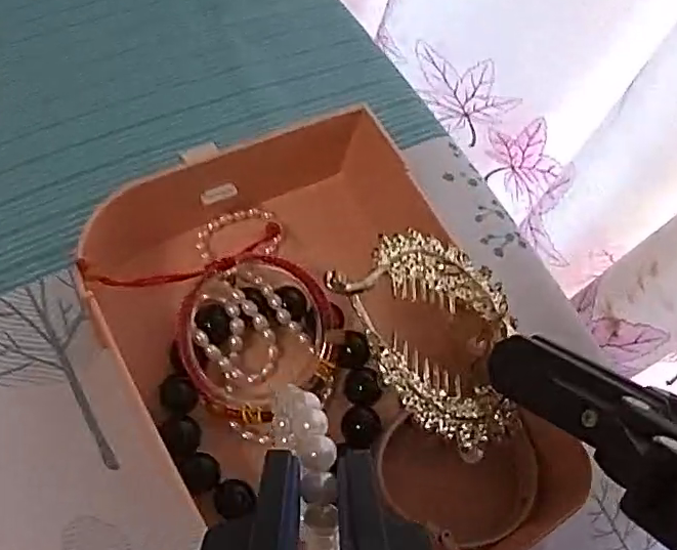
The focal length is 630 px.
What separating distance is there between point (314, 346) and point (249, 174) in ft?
0.24

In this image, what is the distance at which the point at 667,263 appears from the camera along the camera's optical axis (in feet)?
1.06

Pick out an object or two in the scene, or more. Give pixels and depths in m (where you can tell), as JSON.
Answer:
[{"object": "pink jewelry box", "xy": [225, 186], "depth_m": 0.245}, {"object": "white bead bracelet", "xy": [307, 427]}, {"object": "gold hair comb", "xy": [440, 330], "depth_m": 0.192}]

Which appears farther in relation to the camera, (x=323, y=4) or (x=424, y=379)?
(x=323, y=4)

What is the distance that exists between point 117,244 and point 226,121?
0.10 m

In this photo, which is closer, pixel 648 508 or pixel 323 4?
pixel 648 508

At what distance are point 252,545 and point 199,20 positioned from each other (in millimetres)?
306

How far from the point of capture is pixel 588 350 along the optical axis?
283mm

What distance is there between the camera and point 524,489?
229mm

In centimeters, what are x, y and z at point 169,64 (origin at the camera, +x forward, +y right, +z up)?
(30.6, -8.7, 11.0)

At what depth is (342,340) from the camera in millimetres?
243

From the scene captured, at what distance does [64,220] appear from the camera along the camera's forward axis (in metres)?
0.25

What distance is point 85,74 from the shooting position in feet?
0.96

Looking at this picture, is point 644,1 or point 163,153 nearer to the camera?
point 163,153

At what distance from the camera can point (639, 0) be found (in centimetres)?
34.3

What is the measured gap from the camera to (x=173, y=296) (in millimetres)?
244

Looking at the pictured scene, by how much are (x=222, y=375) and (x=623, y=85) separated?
33.8cm

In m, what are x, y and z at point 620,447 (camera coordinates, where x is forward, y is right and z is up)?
(0.126, 0.063, -0.038)
